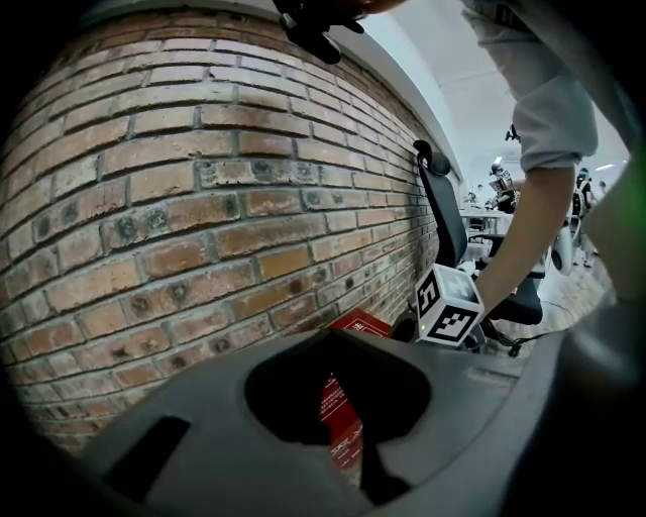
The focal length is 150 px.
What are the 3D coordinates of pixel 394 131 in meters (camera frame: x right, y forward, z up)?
(0.313, 0.545, 0.574)

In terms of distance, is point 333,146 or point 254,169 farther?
point 333,146

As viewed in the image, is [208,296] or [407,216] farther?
[407,216]

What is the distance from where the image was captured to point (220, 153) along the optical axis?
7.89 inches

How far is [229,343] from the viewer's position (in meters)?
0.24

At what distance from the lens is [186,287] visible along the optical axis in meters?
0.19

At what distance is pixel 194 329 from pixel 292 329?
20.4 centimetres

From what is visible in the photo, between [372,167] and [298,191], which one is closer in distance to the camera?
[298,191]

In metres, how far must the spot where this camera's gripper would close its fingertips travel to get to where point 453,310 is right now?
0.14

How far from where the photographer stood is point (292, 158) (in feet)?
0.94

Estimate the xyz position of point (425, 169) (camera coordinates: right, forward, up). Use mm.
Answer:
(429, 533, 379)

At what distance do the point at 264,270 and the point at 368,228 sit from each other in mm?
339

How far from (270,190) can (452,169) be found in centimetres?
285.4

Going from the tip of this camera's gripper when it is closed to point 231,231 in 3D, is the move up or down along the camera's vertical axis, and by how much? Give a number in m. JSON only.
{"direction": "up", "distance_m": 0.097}

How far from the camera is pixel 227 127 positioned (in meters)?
0.20

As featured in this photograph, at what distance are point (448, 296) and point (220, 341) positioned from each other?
368mm

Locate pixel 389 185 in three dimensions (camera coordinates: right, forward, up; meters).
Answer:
(0.246, 0.534, 0.279)

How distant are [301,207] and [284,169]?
8.7 cm

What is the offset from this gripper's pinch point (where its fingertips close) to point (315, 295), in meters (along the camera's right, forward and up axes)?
(-0.033, 0.255, -0.040)

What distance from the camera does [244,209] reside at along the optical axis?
244mm

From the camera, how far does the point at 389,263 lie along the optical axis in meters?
0.58

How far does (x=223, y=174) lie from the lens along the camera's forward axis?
0.693ft

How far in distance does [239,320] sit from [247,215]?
0.20 m

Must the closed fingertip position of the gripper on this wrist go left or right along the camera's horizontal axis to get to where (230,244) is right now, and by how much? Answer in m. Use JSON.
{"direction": "left", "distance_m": 0.171}

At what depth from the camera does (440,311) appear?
144mm

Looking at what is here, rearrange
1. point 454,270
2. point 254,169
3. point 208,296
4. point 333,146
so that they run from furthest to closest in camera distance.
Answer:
point 333,146 → point 254,169 → point 208,296 → point 454,270

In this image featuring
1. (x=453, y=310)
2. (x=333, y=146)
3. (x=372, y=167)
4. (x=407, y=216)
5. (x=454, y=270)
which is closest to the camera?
(x=453, y=310)
